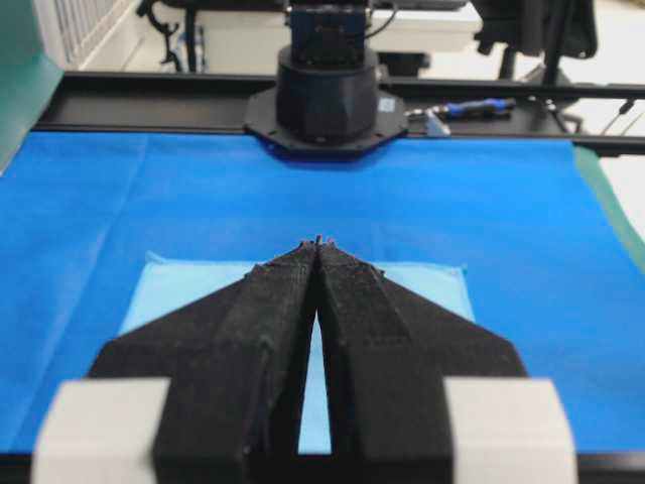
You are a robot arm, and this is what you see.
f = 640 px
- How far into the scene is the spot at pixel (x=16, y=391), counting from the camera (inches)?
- Maybe 18.1 in.
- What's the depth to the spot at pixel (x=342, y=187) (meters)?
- I'd estimate 0.705 m.
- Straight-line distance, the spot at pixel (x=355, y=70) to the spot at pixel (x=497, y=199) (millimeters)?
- ~208 mm
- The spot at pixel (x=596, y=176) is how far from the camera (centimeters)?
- About 73.1 cm from the camera.
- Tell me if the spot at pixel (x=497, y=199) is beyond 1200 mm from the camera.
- no
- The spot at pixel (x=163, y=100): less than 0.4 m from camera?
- no
